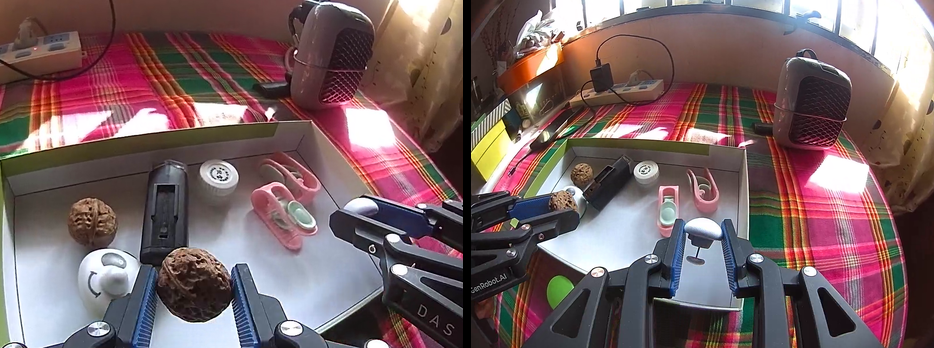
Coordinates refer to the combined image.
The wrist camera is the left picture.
The dark walnut at pixel (194,291) measures 3 centimeters across.
Seen from the camera, of the white round gadget at pixel (103,282) and the black rectangular case at pixel (166,214) the further one is the black rectangular case.
Looking through the camera, the open tray at pixel (146,156) is about 19 centimeters away.
The distance of the dark walnut at pixel (194,291) from the white round gadget at pixel (103,282) is about 5 centimeters.
The distance of the open tray at pixel (146,156) from the black rectangular case at pixel (166,214) is about 5 centimeters.
